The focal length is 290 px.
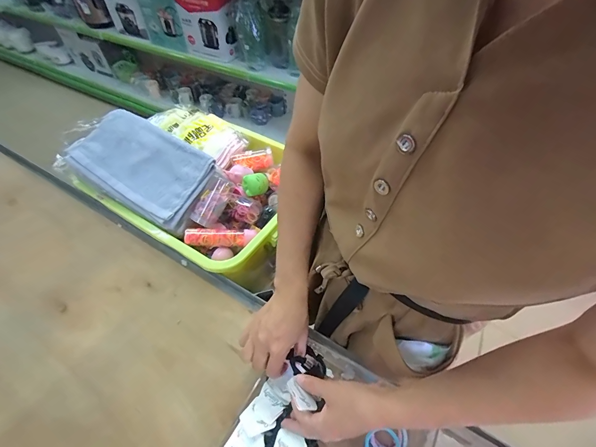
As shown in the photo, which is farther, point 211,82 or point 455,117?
point 211,82

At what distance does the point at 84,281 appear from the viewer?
1.880 ft

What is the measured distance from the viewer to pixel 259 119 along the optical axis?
70.51 inches

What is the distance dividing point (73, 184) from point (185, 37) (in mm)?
1188

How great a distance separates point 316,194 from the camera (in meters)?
0.393

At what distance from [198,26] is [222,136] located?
3.283ft

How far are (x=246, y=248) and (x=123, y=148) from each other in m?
0.384

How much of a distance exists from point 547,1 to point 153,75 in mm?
2488

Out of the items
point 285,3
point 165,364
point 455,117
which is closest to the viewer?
point 455,117

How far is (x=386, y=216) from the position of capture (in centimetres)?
23.4

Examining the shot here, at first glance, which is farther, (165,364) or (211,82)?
(211,82)

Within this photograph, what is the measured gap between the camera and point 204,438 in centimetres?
42.1

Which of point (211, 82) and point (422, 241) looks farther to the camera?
point (211, 82)

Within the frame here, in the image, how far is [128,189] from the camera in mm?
637

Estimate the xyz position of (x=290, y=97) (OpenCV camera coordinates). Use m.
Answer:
(-0.046, -0.795, 1.830)

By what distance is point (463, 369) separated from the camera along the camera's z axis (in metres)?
0.312

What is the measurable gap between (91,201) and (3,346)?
0.314m

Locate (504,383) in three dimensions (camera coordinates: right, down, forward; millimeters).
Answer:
(200, 156, 282)

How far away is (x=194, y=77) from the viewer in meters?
2.060

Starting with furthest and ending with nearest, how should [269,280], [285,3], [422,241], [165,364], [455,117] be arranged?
[285,3], [269,280], [165,364], [422,241], [455,117]

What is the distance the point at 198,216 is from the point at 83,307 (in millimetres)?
267

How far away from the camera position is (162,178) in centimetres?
63.5

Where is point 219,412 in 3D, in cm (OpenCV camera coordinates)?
(-12.0, 28.8, 44.3)
